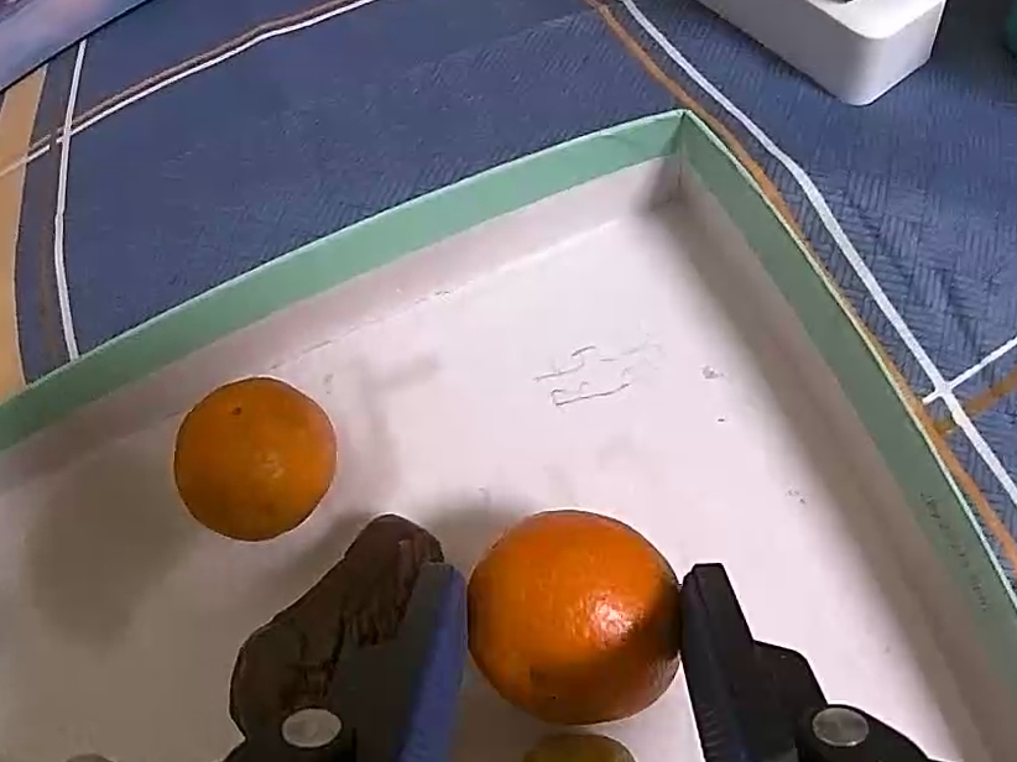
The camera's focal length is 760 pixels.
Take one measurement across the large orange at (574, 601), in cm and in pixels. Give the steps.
Real span ≈ 3.6 cm
Opposite edges: (574, 511), (574, 724)
Span in pixels = 724 − 511 = 213 px
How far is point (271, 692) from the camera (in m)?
0.118
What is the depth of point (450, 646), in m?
0.103
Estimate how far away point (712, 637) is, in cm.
9.8
